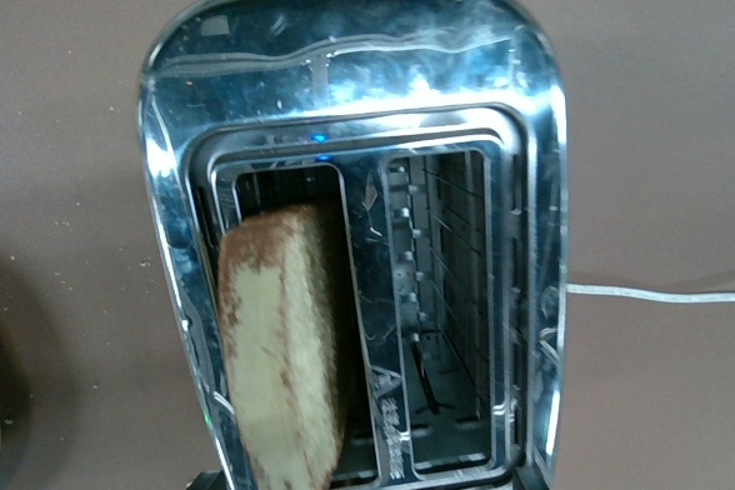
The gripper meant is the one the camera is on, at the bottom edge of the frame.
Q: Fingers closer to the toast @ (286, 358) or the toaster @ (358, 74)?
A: toast
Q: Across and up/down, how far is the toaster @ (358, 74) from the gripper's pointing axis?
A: left: 0.3 cm, then up: 13.3 cm
